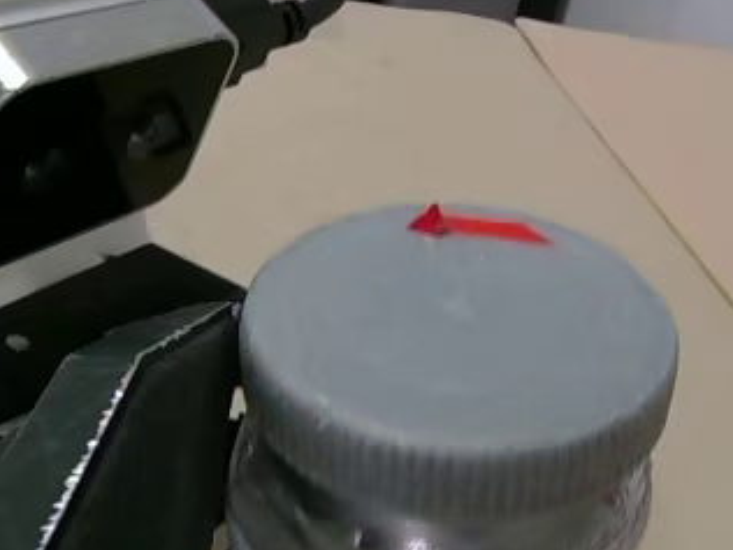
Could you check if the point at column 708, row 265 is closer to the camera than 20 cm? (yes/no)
No
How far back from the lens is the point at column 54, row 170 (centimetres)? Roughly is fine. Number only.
13
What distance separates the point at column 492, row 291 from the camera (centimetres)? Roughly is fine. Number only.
10
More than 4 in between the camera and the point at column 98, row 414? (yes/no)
No
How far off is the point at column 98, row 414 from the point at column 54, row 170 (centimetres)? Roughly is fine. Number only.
7
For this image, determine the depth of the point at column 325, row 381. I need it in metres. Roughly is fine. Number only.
0.08
